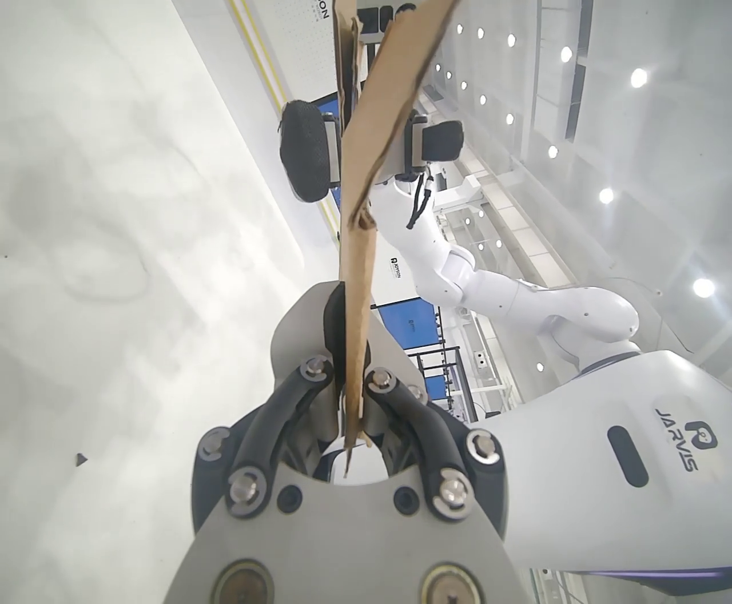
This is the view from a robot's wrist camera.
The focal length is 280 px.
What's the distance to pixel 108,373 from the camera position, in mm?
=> Maybe 197 mm.
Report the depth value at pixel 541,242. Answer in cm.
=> I'd say 515.9 cm.
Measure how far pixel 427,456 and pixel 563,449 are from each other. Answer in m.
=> The distance is about 0.414 m.
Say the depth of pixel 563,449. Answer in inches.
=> It's roughly 13.6 in from the lens.
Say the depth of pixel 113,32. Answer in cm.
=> 23.8 cm or so.
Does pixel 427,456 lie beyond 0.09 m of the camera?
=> No
